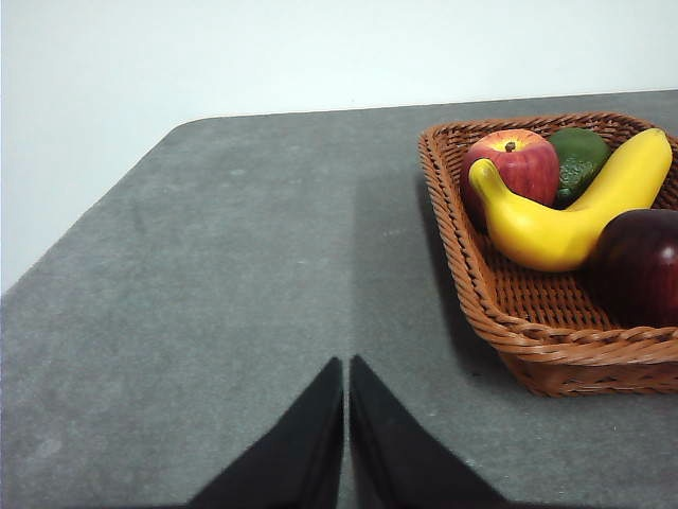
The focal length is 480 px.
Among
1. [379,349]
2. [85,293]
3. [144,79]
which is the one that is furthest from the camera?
[144,79]

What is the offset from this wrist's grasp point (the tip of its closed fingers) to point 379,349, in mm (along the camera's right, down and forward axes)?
(19, 27, 166)

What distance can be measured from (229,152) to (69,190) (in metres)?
0.340

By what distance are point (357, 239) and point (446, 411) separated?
18.2 centimetres

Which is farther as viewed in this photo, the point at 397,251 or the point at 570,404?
the point at 397,251

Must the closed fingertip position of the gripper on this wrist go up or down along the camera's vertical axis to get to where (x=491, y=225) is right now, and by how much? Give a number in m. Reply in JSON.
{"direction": "up", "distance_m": 0.048}

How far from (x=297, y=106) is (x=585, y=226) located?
0.498m

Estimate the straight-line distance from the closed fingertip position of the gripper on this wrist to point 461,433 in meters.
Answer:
0.141

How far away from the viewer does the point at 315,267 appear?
0.366 m

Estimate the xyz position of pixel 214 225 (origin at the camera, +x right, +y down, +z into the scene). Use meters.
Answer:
(-0.119, -0.027, 0.432)

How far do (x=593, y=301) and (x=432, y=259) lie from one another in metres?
0.113

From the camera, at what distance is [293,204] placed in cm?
45.8

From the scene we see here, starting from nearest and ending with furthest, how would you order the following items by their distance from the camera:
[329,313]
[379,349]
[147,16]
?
[379,349] < [329,313] < [147,16]

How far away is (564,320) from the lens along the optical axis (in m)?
0.288

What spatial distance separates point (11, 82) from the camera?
26.64 inches

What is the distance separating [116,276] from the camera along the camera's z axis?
0.373 metres

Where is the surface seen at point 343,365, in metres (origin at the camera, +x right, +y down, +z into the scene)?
(-0.002, 0.064, 0.280)

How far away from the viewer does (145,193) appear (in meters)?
0.498

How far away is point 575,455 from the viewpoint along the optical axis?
0.225 metres

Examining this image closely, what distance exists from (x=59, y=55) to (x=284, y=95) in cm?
30.8

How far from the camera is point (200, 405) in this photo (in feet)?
0.860

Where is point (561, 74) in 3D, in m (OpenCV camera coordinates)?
(0.302, -0.254, 0.681)

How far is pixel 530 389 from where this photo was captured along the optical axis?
9.94 inches

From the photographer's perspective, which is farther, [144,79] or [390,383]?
[144,79]

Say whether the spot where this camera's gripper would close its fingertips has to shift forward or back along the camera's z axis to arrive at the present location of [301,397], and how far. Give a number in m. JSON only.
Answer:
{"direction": "back", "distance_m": 0.024}

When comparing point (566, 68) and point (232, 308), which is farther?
point (566, 68)
